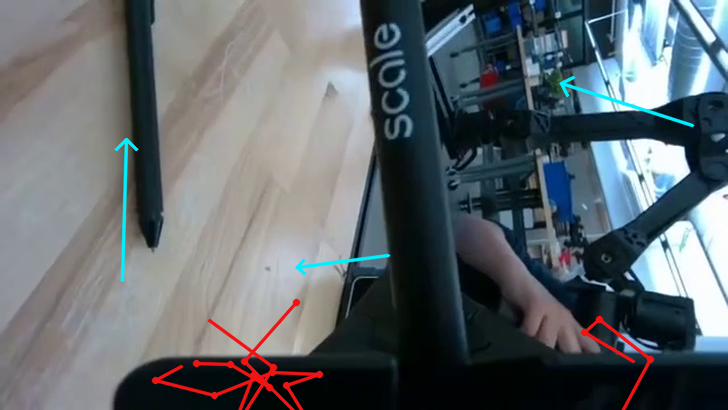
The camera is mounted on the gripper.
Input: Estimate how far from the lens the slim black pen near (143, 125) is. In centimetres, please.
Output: 15.5cm.
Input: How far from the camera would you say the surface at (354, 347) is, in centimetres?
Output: 5.9cm.
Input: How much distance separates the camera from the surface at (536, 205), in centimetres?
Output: 361.2cm.
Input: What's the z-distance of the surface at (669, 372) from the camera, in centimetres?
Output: 3.4cm.
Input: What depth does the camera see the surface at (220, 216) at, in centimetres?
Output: 19.1cm.
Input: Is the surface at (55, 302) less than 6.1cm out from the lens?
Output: No.
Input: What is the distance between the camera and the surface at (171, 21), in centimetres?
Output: 18.0cm.
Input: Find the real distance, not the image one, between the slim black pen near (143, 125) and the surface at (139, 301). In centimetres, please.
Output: 7.3cm.
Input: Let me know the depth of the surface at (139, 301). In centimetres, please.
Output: 14.8cm.
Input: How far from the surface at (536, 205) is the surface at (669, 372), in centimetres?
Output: 393.5cm.
